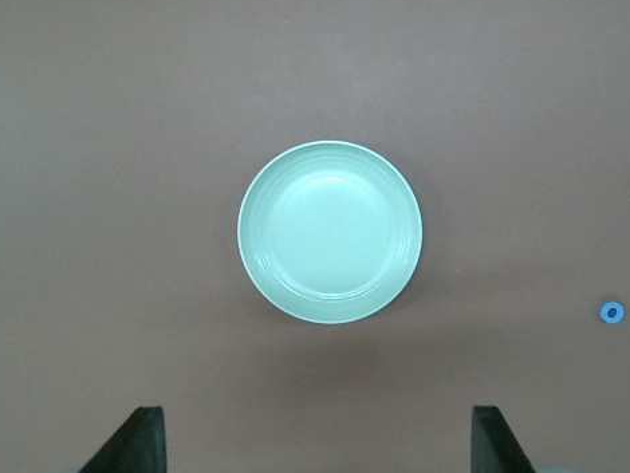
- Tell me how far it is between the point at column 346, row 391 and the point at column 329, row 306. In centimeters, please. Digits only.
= 10.8
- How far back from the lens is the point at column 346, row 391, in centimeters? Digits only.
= 60.4
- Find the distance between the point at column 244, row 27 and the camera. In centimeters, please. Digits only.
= 55.9
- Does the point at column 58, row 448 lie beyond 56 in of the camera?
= no
